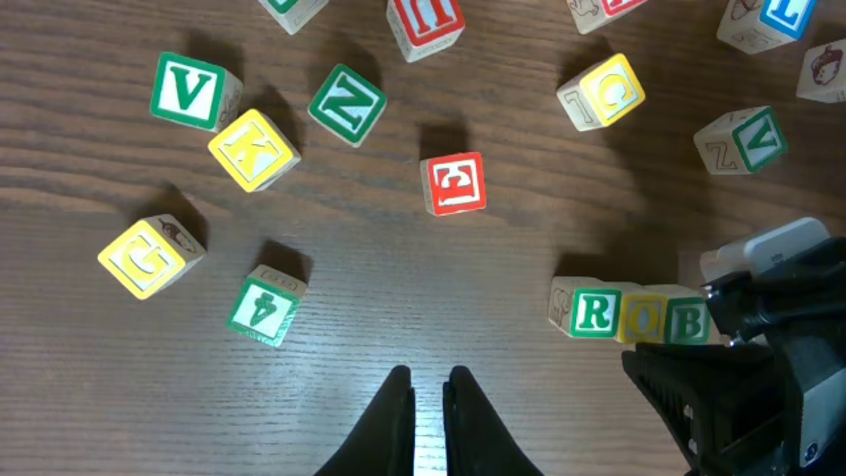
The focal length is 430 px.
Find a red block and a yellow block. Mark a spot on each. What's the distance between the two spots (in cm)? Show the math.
Red block: pixel (454, 184), depth: about 22.7 cm
Yellow block: pixel (150, 254), depth: about 20.9 cm
Difference across the image: about 15.5 cm
Depth difference = 22.7 - 20.9 = 1.8 cm
Total distance = sqrt(difference across the image^2 + depth difference^2) = sqrt(15.5^2 + 1.8^2) = 15.6 cm
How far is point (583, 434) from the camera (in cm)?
29.5
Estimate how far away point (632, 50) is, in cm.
26.2
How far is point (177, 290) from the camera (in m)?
0.243
